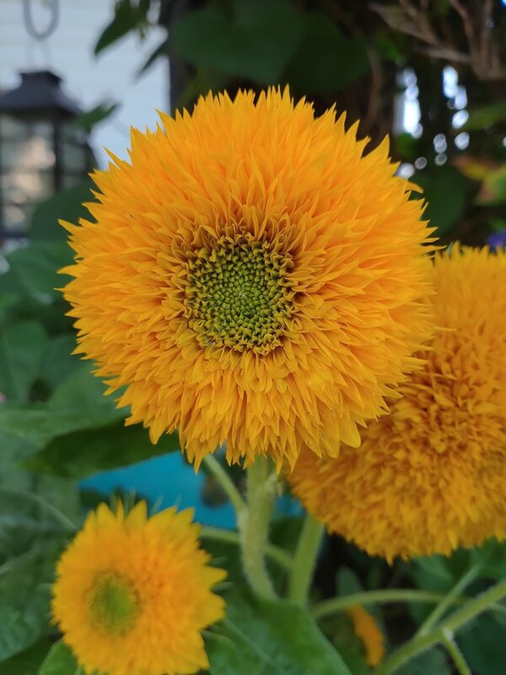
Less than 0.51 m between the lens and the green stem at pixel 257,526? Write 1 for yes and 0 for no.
1
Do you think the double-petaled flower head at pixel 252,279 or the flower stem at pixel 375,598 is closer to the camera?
The double-petaled flower head
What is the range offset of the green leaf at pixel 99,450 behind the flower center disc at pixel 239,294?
About 0.087 m
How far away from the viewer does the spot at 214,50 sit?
About 0.560 m
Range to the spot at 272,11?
About 0.571 m
